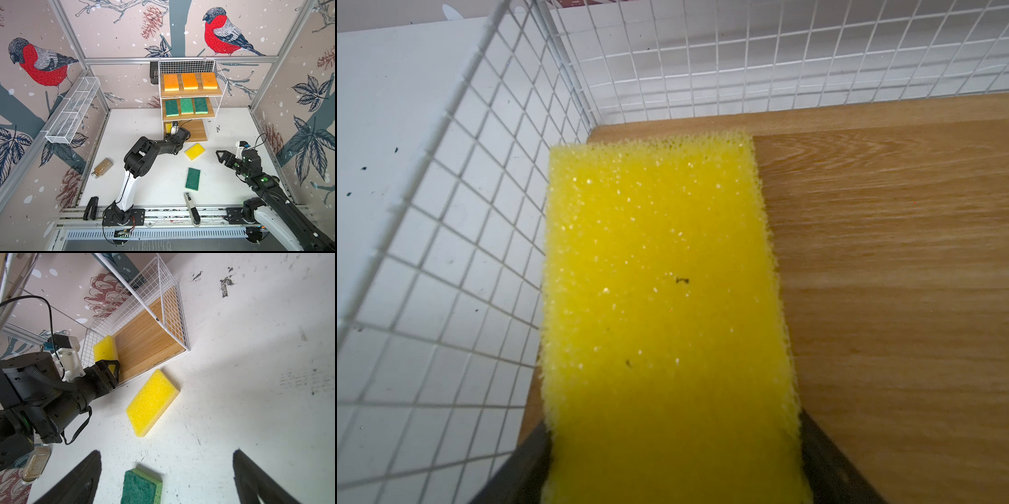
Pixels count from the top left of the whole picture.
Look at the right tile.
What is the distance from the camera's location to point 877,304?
112mm

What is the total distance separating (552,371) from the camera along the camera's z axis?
0.079 m

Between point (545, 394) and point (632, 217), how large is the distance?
4.9 cm

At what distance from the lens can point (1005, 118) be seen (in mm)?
136

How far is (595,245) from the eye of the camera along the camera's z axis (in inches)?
3.40

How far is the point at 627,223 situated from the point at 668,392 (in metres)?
0.043

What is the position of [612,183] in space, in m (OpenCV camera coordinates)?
(-0.018, -0.019, 0.091)

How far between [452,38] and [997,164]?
1.264ft

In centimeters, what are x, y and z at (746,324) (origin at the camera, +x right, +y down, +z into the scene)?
(2.0, 1.8, 8.2)

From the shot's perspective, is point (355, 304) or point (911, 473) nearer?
point (355, 304)

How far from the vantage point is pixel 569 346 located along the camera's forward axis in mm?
80

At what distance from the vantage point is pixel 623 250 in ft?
0.283

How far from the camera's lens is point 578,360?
80 millimetres

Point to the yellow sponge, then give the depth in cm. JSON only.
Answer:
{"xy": [664, 280], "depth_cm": 8.5}

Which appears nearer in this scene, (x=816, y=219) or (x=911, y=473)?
(x=911, y=473)

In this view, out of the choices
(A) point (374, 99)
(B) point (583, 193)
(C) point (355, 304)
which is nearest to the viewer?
(C) point (355, 304)

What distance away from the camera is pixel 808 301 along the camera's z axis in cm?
11.6

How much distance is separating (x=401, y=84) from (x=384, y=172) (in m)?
0.093
